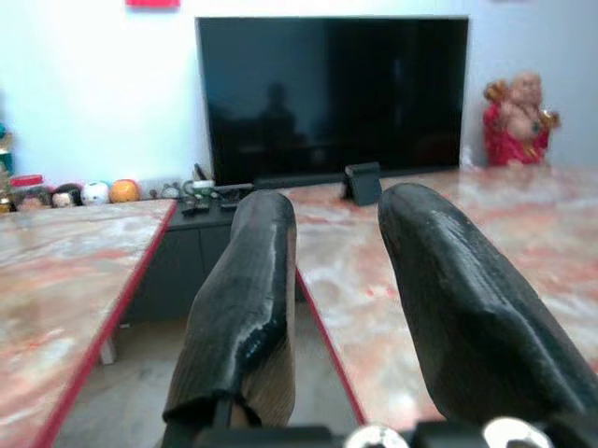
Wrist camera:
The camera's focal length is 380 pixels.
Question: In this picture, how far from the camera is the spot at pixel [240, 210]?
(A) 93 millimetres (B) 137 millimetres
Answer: A

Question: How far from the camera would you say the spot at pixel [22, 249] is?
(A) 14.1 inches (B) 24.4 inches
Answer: B

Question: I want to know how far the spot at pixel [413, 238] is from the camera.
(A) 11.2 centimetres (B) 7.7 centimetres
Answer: B

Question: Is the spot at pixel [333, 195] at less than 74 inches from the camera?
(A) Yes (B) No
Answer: A

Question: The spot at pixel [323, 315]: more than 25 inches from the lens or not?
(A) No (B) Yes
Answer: A

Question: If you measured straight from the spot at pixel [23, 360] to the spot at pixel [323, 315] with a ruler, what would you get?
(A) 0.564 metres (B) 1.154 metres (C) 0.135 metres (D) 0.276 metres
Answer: D

